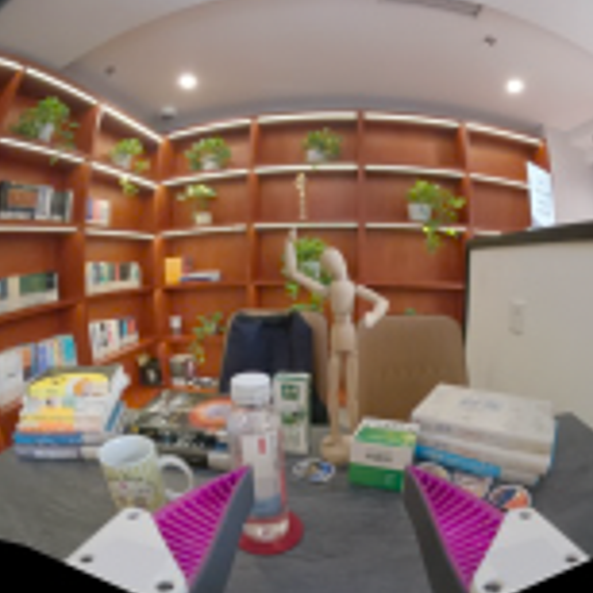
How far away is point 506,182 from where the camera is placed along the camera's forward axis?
2061 mm

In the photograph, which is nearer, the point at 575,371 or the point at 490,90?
the point at 575,371

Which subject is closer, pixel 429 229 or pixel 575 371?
pixel 575 371

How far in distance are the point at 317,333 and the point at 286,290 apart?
4.780ft

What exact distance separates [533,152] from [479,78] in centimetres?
87.1

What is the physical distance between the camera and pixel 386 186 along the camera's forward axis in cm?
229.5

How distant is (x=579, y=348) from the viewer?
52.1 cm

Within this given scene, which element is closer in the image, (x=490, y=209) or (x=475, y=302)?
(x=475, y=302)

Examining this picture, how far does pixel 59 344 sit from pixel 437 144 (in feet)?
9.364

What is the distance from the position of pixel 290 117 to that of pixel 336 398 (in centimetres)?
226.5

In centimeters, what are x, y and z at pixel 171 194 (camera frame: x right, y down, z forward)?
(-103.9, -86.1, 256.5)

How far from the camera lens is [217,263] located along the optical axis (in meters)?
2.588

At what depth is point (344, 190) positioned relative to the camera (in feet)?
7.690

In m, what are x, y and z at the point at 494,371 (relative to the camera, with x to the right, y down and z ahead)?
(0.679, 0.244, 0.992)

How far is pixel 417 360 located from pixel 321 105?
2057 millimetres

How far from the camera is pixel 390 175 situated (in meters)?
2.282

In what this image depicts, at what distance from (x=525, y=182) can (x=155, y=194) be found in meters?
2.848

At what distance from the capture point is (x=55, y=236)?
1.645 metres

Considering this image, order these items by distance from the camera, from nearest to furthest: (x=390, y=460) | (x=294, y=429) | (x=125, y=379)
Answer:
(x=390, y=460) → (x=294, y=429) → (x=125, y=379)

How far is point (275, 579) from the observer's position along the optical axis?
0.800 ft

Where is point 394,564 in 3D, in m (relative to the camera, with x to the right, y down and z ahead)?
(0.096, 0.273, 0.253)

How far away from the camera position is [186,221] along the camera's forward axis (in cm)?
258.8

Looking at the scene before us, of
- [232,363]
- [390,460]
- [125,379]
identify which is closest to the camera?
[390,460]
